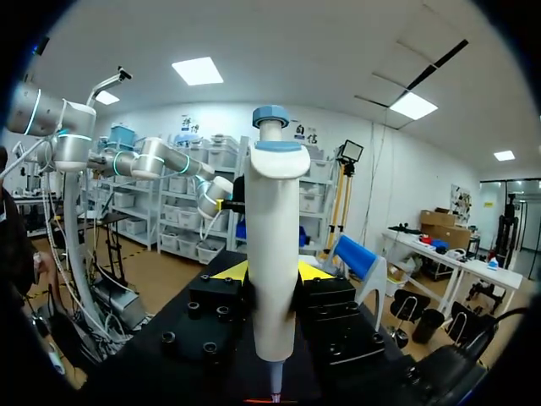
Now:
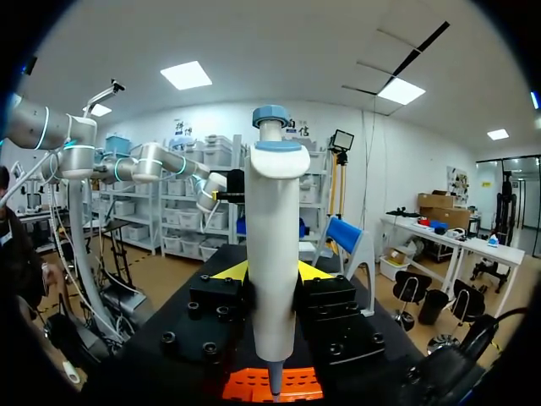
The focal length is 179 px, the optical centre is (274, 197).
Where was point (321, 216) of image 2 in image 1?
[323, 227]
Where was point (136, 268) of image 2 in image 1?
[130, 263]
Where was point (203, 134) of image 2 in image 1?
[209, 133]
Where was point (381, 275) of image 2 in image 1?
hidden
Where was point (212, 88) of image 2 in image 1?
[223, 86]
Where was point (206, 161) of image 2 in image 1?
[211, 161]
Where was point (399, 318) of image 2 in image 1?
[393, 335]
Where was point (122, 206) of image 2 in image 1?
[122, 198]
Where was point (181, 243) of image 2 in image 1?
[178, 241]
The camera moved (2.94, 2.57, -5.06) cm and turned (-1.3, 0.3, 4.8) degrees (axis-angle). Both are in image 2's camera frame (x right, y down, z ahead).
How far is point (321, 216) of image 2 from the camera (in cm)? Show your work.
Same point in image 1: (323, 227)
Lens distortion: small
Corrected for the turn = (323, 227) rotated by (1.3, -0.3, -4.8) degrees = (324, 219)
Parallax in x = 324 − 321 = 3 px, too small to triangulate
Estimated depth ≈ 259.9 cm
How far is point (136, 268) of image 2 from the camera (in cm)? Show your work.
Same point in image 1: (130, 263)
Lens distortion: too large to triangulate
Estimated depth ≈ 173.2 cm
